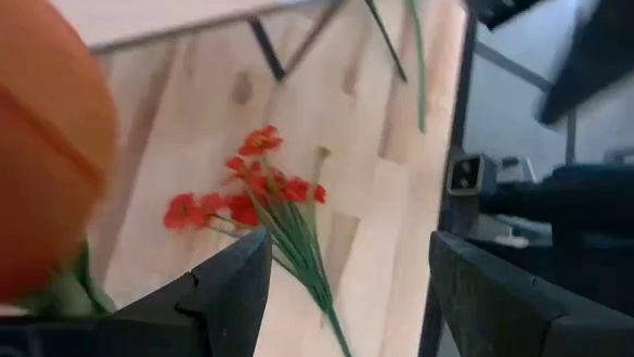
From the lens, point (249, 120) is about 336 millimeters away.
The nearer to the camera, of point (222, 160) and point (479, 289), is point (479, 289).
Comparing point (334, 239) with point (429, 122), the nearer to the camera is point (334, 239).
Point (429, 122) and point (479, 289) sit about 366 millimeters from each other.
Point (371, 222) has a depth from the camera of 374 millimeters.
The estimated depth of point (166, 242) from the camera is 297 millimeters.
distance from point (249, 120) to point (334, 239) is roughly 143 millimeters
